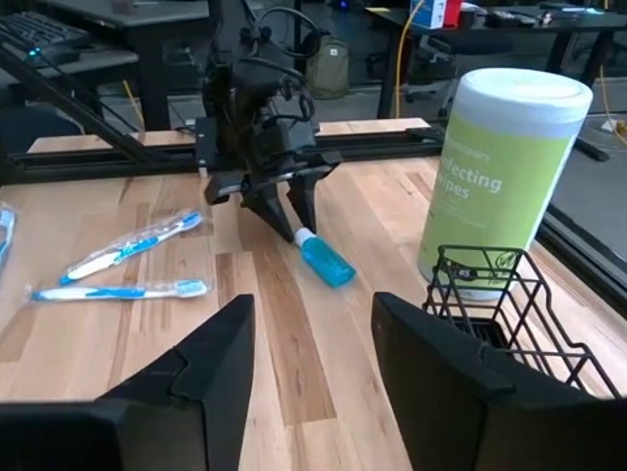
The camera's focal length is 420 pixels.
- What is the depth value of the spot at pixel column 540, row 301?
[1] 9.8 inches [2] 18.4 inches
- 2
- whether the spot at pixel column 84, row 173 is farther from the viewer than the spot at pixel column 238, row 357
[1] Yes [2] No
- 1
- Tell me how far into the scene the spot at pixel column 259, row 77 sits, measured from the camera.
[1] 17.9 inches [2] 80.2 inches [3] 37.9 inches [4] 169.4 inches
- 1
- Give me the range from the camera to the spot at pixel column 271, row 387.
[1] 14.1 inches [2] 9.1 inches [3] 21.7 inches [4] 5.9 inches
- 1
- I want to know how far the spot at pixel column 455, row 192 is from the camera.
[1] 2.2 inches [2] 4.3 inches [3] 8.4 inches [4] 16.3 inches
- 4
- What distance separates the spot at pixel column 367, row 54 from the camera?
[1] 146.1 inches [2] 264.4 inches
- 1
